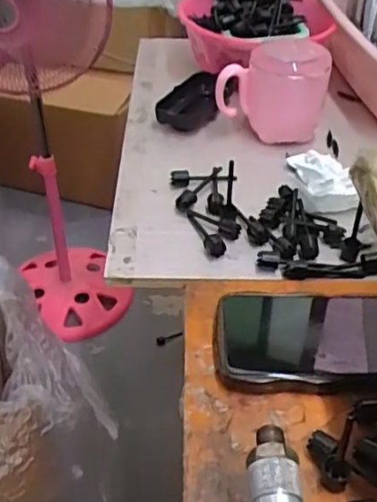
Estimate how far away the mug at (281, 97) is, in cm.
64.0
